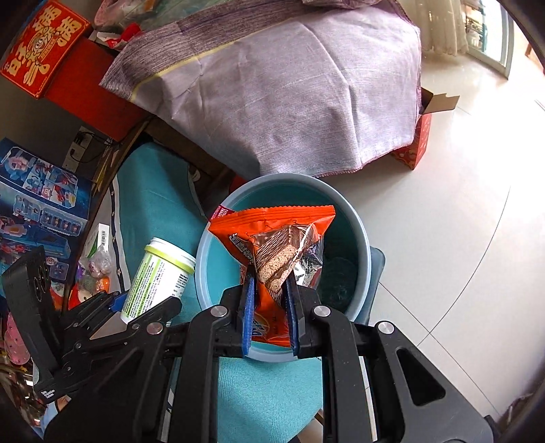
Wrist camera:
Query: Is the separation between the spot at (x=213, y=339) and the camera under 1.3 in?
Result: No
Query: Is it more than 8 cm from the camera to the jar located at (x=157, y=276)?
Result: Yes
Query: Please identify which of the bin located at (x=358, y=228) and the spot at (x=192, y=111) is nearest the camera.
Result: The bin located at (x=358, y=228)
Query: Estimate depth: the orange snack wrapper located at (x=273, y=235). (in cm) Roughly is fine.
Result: Approx. 12 cm
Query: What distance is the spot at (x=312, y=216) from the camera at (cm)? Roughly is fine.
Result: Approx. 13 cm
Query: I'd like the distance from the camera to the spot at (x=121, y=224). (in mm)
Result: Approx. 360 mm
